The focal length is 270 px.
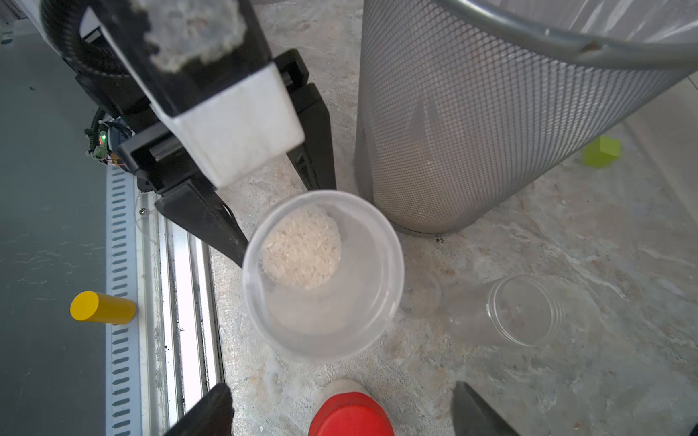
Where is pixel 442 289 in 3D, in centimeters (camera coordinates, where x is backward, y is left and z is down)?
(-37.8, -13.0, 9.6)

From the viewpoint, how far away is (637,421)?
0.332m

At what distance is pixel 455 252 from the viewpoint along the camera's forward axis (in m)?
0.401

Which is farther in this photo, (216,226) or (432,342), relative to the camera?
(432,342)

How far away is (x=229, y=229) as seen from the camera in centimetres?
15.9

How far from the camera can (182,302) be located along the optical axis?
34.2cm

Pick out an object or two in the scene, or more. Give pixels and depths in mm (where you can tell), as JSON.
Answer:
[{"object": "red-lidded jar", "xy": [353, 431], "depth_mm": 198}, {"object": "empty jar", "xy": [521, 310], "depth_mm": 262}, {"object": "clear jar", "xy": [338, 318]}, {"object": "mesh bin", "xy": [483, 130]}]

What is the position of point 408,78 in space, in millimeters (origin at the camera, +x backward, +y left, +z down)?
(-203, -42, -92)

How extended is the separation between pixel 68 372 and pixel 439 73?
495 millimetres

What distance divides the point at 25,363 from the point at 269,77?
485 millimetres

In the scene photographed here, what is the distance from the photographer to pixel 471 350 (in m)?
0.351

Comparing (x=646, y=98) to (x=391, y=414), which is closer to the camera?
(x=646, y=98)

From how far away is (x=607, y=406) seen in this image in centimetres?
33.6

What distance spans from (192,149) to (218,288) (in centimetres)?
33.0

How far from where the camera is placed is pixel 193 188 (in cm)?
14.1

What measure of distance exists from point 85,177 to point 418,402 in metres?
0.565

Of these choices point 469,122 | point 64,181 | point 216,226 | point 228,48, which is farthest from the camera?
point 64,181

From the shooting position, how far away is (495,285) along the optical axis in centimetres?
27.3
